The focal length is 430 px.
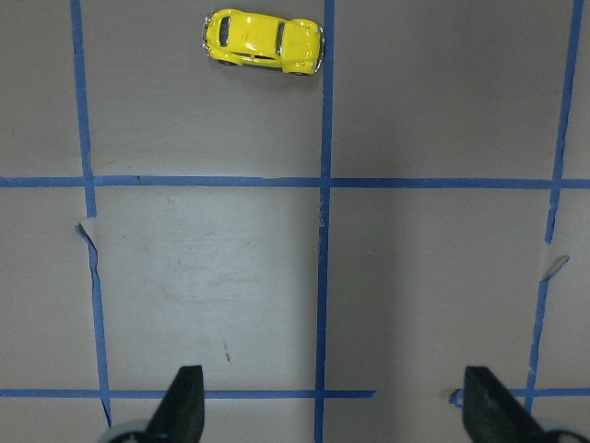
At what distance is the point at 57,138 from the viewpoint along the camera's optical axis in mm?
427

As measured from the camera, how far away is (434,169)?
1.450ft

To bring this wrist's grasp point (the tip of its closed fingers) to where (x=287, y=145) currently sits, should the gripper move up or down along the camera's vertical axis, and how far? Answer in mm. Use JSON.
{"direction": "up", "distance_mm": 135}

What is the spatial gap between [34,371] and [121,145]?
0.274 meters

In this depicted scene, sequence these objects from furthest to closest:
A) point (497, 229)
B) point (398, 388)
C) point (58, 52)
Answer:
point (398, 388) → point (497, 229) → point (58, 52)

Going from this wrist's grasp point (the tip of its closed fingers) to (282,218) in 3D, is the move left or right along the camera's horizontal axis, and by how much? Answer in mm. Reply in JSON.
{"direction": "left", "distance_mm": 29}

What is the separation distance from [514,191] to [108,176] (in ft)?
1.385

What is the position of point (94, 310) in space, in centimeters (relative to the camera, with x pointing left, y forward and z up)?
(22.2, 46.2, -9.7)

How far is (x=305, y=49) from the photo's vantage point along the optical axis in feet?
1.309

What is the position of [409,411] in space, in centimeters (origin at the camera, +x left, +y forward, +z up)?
(-12.8, 49.5, -22.1)

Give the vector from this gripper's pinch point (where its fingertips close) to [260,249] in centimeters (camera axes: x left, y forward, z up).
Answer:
(5.3, 29.3, 2.8)

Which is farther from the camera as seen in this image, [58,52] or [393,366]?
[393,366]

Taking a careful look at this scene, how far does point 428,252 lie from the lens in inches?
18.06

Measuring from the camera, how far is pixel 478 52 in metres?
0.421

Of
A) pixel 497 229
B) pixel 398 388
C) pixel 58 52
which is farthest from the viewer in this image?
pixel 398 388

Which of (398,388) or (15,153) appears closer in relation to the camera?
(15,153)

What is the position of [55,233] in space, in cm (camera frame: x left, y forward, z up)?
(25.4, 44.5, -1.4)

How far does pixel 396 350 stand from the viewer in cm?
48.0

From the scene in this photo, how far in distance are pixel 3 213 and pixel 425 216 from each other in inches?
17.32

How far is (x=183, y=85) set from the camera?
1.382 feet

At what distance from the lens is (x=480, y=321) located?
476 millimetres

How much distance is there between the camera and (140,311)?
1.521 feet

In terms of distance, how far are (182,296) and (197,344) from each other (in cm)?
5.8

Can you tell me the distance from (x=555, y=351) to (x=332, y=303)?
0.264 meters

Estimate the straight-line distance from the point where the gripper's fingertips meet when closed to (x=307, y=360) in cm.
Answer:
33.4

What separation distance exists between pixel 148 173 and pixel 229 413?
0.284 meters
